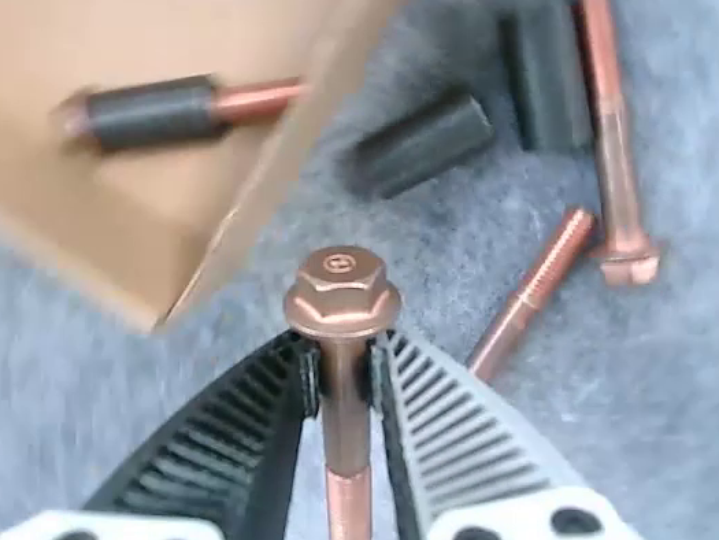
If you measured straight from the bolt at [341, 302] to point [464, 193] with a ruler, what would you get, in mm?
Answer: 71 millimetres
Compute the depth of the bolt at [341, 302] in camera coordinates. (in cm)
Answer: 11.8 centimetres
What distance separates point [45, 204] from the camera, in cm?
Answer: 16.2 centimetres
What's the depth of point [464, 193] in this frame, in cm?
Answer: 17.4 centimetres
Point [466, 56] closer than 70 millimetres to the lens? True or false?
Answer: false
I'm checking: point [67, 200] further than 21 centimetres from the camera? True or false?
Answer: false
